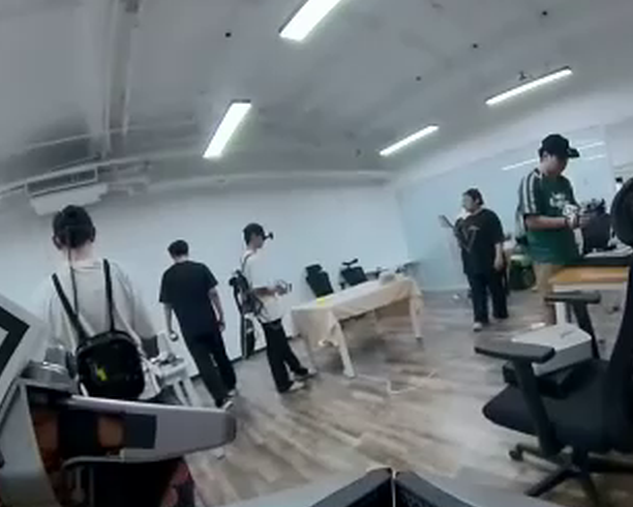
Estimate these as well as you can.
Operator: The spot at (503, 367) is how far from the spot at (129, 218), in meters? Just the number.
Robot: 4.64
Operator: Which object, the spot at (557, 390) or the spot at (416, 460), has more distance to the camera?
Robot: spot at (416, 460)
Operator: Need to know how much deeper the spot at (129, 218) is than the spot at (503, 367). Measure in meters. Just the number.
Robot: 3.18
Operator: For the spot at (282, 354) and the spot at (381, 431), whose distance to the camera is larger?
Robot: spot at (282, 354)
